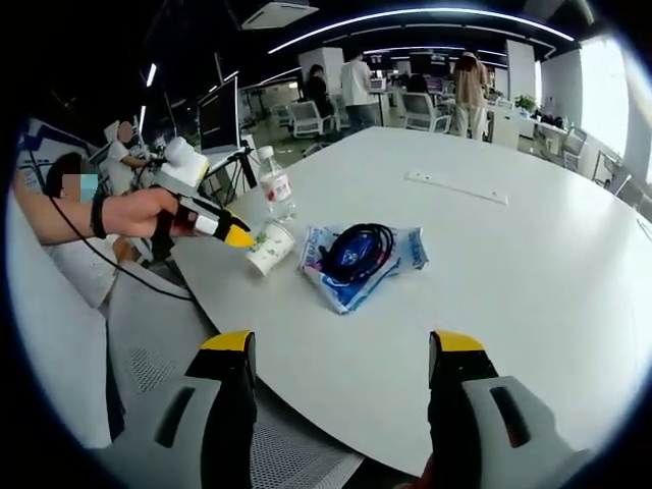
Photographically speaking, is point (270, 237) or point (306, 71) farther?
point (306, 71)

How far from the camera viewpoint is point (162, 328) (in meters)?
0.240

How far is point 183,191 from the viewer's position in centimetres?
23.3

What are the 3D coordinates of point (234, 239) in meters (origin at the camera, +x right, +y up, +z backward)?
(-0.145, -0.003, -0.283)

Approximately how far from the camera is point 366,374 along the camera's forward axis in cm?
21.3

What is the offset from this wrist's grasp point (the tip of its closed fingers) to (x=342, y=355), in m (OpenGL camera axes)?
(-0.004, -0.090, -0.110)

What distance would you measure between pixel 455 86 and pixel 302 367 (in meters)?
2.927

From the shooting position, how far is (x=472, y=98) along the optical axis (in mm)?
1731

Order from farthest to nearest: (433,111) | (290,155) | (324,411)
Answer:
(290,155) → (433,111) → (324,411)

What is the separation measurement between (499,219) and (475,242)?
0.116m

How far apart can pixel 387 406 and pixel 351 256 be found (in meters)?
0.227

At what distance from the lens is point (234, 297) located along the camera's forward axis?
334mm

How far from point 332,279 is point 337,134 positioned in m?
3.294

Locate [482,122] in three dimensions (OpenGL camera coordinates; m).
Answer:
(1.779, 1.404, -1.903)

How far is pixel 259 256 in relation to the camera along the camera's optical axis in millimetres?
336

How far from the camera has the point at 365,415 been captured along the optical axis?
0.570 feet

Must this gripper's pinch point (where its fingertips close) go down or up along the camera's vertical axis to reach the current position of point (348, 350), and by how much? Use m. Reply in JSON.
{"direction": "down", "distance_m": 0.086}

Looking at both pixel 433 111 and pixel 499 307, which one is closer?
pixel 499 307

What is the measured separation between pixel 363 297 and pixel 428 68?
3488 millimetres

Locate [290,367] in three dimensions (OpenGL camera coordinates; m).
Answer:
(-0.058, -0.164, -0.232)

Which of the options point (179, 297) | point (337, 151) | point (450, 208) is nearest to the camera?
point (179, 297)

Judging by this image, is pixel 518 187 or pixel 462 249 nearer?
pixel 462 249

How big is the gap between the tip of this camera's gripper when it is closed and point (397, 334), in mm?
152

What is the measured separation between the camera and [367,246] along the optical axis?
332 mm

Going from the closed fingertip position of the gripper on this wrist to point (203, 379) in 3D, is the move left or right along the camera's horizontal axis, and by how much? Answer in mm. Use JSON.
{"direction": "left", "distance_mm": 62}

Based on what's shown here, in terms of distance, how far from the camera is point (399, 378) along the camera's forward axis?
0.659 ft

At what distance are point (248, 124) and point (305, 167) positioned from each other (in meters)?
5.275
